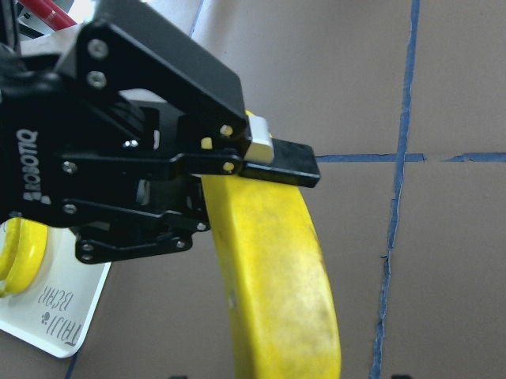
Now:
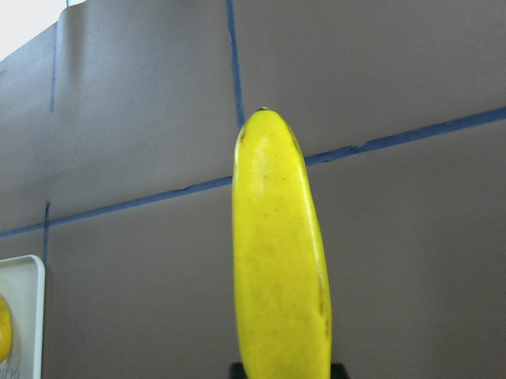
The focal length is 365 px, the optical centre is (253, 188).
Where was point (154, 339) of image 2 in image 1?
hidden
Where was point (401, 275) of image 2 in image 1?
out of view
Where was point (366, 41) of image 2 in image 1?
out of view
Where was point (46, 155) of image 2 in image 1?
hidden
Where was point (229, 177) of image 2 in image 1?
[380, 155]
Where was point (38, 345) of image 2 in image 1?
[104, 272]
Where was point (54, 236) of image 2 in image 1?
hidden
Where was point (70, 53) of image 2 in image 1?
[218, 10]
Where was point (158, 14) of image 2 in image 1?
out of view
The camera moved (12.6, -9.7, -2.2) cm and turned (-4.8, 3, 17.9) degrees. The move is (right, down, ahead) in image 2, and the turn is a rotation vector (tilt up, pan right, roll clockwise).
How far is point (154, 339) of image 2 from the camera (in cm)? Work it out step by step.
Same point in image 1: hidden, so can't triangulate
Depth ≈ 45.2 cm
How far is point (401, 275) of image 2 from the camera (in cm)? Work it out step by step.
Same point in image 1: out of view, so can't triangulate
Depth ≈ 32.1 cm
